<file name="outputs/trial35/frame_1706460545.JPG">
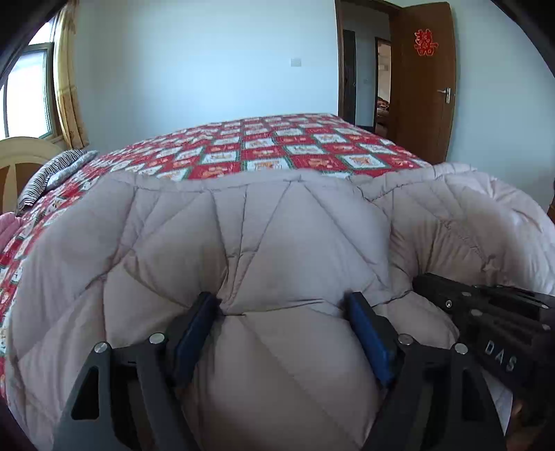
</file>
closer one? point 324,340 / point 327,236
Point 324,340 is closer.
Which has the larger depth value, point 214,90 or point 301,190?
Point 214,90 is more distant.
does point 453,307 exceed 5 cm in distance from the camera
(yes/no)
yes
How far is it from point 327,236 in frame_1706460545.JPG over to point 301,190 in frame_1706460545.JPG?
3.6 cm
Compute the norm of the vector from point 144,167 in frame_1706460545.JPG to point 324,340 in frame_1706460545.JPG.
Just about 58.7 cm.
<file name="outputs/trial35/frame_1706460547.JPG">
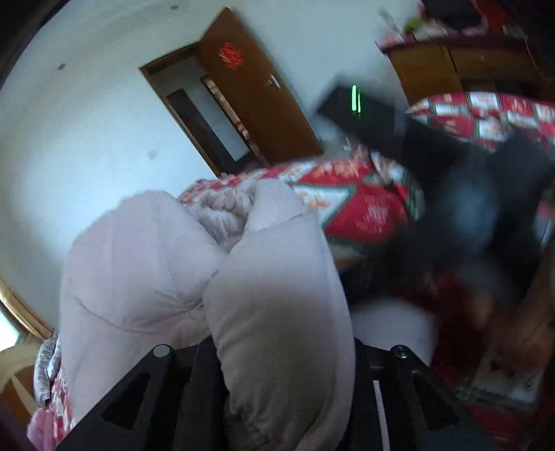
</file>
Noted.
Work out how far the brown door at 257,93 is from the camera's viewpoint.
It's 183.2 cm away.
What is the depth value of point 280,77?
153.2 cm, roughly.
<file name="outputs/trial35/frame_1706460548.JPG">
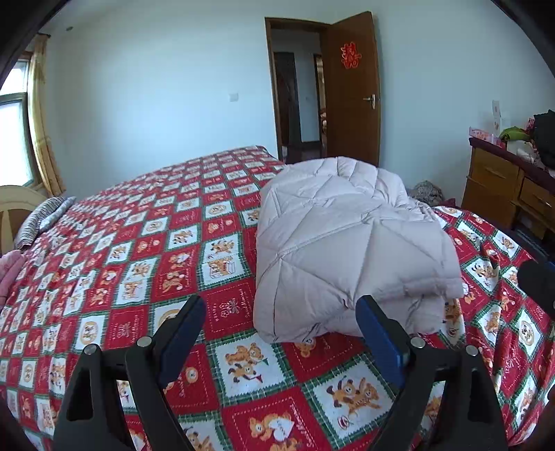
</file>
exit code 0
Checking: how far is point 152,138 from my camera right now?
169.8 cm from the camera.
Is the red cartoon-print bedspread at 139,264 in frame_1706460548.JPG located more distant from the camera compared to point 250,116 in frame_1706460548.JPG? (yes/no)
no
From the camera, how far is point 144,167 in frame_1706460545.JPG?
Maybe 46.3 cm.
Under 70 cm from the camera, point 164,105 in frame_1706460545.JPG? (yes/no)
no
